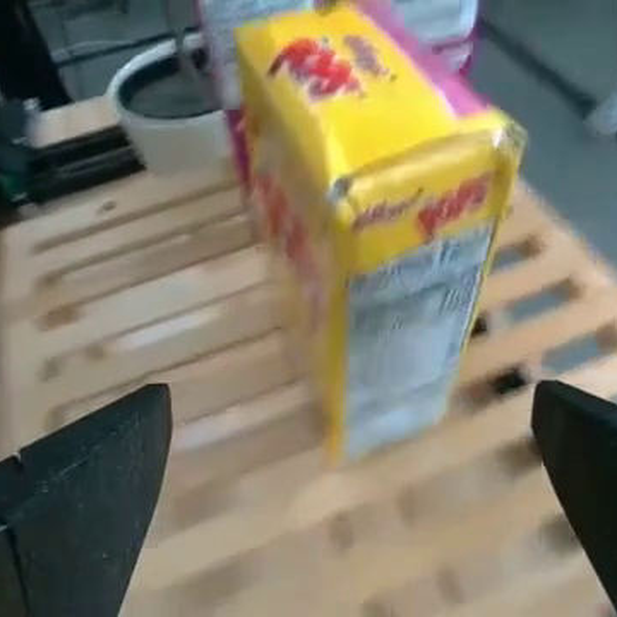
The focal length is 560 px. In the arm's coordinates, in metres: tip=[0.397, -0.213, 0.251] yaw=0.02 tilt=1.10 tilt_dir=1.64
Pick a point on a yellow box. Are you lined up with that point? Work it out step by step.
Yellow box: pixel (389, 223)
Going straight down, the gripper lands at: (364, 557)
Error right in the picture ≈ 0.008 m
Error up in the picture ≈ 0.027 m
Picture right, in the arm's axes = (cos(yaw), sin(yaw)) = (cos(0.02), sin(0.02)) = (1.000, 0.020)
Picture up, in the arm's axes = (-sin(yaw), cos(yaw)) = (-0.020, 1.000)
Move = error right × picture right + error up × picture up = 0.008 × (1.000, 0.020) + 0.027 × (-0.020, 1.000) = (0.007, 0.027) m
Target = tip + move = (0.397, -0.213) + (0.007, 0.027) = (0.404, -0.186) m
Distance to move = √(0.007² + 0.027²) = 0.028 m
Lined up (within 0.02 m)? 0.028 ≥ 0.02, so no
